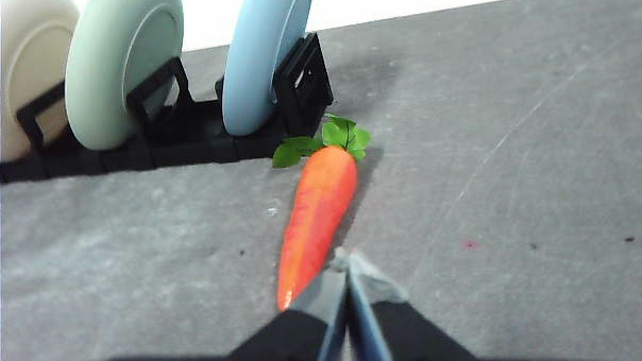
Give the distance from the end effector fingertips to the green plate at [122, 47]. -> Around 35.8 cm, I'd say.
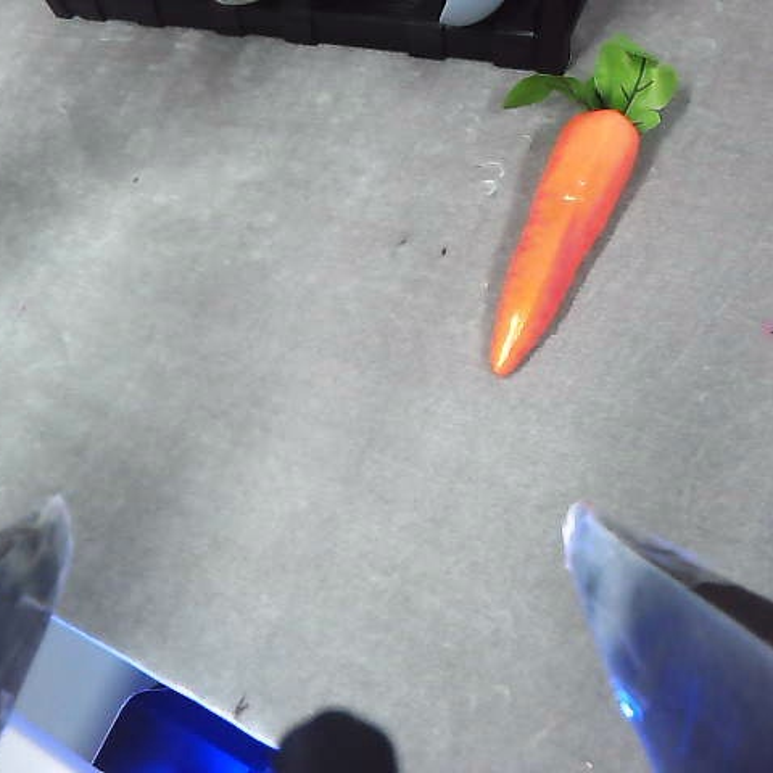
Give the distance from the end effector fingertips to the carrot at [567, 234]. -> Around 25.9 cm, I'd say.
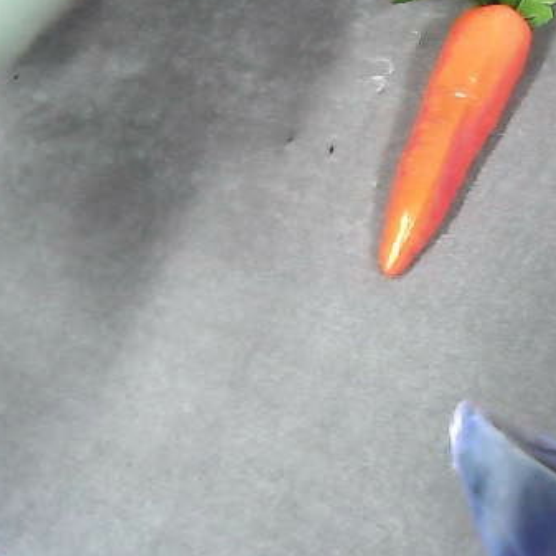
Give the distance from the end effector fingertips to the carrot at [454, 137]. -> Around 25.7 cm, I'd say.
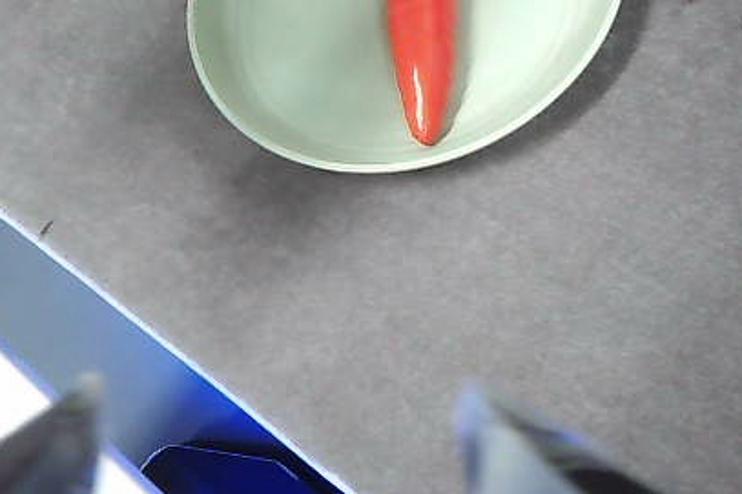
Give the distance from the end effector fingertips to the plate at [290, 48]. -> Around 29.4 cm, I'd say.
